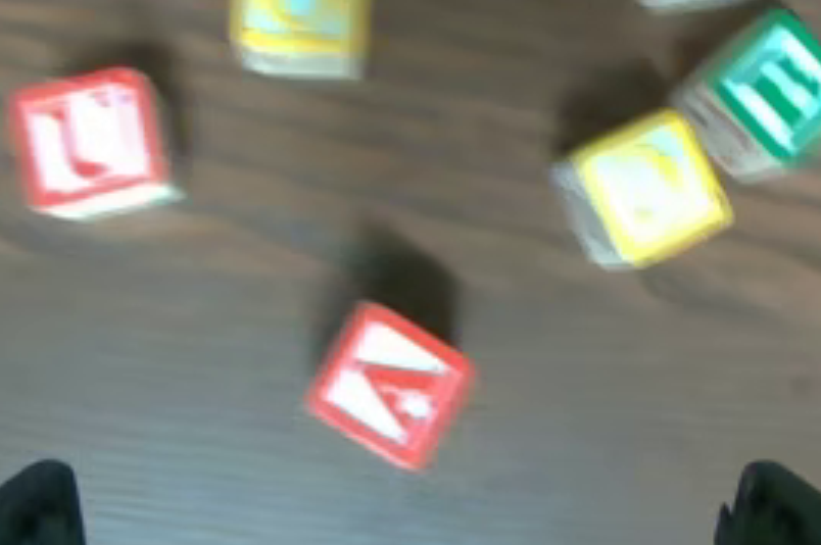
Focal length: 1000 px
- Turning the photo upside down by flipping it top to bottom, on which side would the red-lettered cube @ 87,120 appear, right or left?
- Left.
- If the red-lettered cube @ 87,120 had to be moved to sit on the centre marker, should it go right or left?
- Right.
